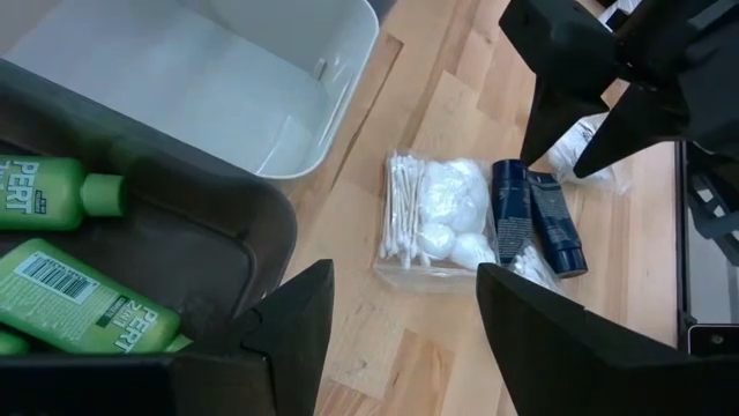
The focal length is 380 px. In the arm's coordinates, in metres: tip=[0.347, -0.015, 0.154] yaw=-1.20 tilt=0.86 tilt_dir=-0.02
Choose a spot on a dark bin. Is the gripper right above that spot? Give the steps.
Dark bin: at (196, 249)
Going straight down, the gripper lands at: (295, 330)
Offset right in the image: about -0.063 m
Offset up in the image: about 0.044 m
Image right, in the arm's axes = (cos(yaw), sin(yaw)) = (cos(-1.20), sin(-1.20)) = (0.362, -0.932)
Image up, in the arm's axes = (-sin(yaw), cos(yaw)) = (0.932, 0.362)
Move = offset right * image right + offset up * image up = -0.063 * (0.362, -0.932) + 0.044 * (0.932, 0.362) = (0.018, 0.075) m
Target = tip + move = (0.347, -0.015) + (0.018, 0.075) = (0.365, 0.060) m
Length of the move = sqrt(0.018^2 + 0.075^2) = 0.077 m
Lined up (within 0.02 m)? 0.077 >= 0.02, so no
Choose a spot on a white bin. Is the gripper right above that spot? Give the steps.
White bin: at (232, 73)
Going straight down, the gripper lands at: (295, 330)
Offset right in the image: about -0.063 m
Offset up in the image: about 0.172 m
Image right, in the arm's axes = (cos(yaw), sin(yaw)) = (cos(-1.20), sin(-1.20)) = (0.362, -0.932)
Image up, in the arm's axes = (-sin(yaw), cos(yaw)) = (0.932, 0.362)
Move = offset right * image right + offset up * image up = -0.063 * (0.362, -0.932) + 0.172 * (0.932, 0.362) = (0.137, 0.121) m
Target = tip + move = (0.347, -0.015) + (0.137, 0.121) = (0.484, 0.106) m
Length of the move = sqrt(0.137^2 + 0.121^2) = 0.183 m
Lined up (within 0.02 m)? 0.183 >= 0.02, so no
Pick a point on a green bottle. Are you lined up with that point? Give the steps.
Green bottle: at (50, 191)
Going straight down, the gripper lands at: (295, 330)
Offset right in the image: about -0.131 m
Offset up in the image: about 0.054 m
Image right, in the arm's axes = (cos(yaw), sin(yaw)) = (cos(-1.20), sin(-1.20)) = (0.362, -0.932)
Image up, in the arm's axes = (-sin(yaw), cos(yaw)) = (0.932, 0.362)
Move = offset right * image right + offset up * image up = -0.131 * (0.362, -0.932) + 0.054 * (0.932, 0.362) = (0.003, 0.142) m
Target = tip + move = (0.347, -0.015) + (0.003, 0.142) = (0.350, 0.127) m
Length of the move = sqrt(0.003^2 + 0.142^2) = 0.142 m
Lined up (within 0.02 m)? 0.142 >= 0.02, so no
